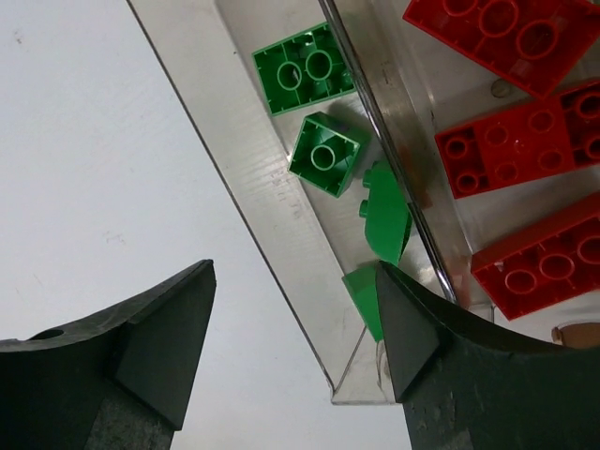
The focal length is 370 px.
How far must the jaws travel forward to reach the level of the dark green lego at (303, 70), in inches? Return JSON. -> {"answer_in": 3}
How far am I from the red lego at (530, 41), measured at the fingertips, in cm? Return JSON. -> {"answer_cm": 12}
